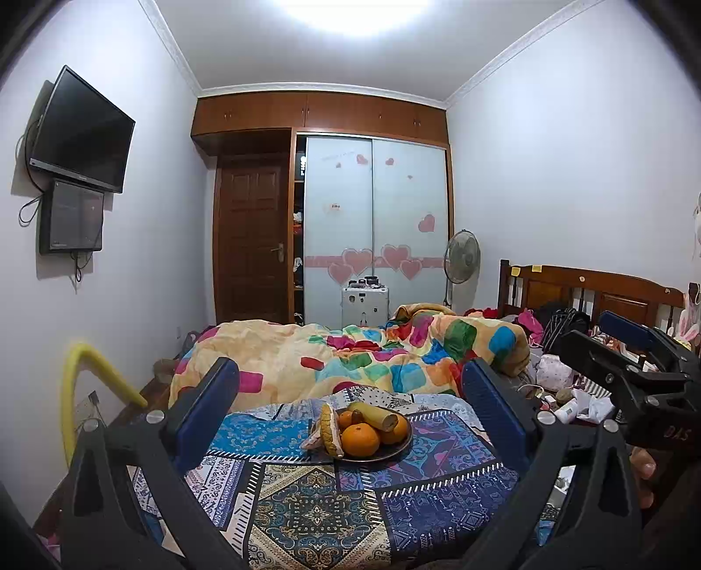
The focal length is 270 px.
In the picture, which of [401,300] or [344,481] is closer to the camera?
[344,481]

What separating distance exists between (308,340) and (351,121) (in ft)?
6.76

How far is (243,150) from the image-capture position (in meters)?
2.51

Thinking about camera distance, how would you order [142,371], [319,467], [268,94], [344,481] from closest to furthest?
1. [344,481]
2. [319,467]
3. [142,371]
4. [268,94]

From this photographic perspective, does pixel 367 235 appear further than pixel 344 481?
Yes

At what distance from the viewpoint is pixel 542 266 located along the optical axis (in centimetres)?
136.0

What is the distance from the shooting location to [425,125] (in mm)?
2325

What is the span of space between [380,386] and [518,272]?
1383 mm

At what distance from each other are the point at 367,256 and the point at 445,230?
2.687ft

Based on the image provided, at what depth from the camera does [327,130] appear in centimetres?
217.5

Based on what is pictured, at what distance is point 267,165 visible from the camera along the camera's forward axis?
2.70 meters

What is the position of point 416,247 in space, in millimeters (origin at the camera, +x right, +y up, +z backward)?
(603, 331, -2448)

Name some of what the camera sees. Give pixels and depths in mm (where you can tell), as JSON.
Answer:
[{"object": "patterned blue cloth", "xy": [307, 496], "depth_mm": 306}, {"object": "wardrobe", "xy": [377, 228], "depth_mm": 2383}, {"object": "bent yellow tube", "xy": [69, 394]}, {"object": "orange", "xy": [360, 439], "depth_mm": 391}, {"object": "fan", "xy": [462, 257], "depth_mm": 1974}, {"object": "small white box", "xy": [365, 303], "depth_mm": 2040}]

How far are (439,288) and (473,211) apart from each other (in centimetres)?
80.2

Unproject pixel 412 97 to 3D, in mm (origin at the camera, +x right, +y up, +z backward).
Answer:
(625, 1882, -2230)

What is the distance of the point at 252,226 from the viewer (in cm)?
273.6

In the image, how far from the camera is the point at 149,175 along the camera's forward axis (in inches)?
54.44

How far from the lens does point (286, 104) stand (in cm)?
207.8
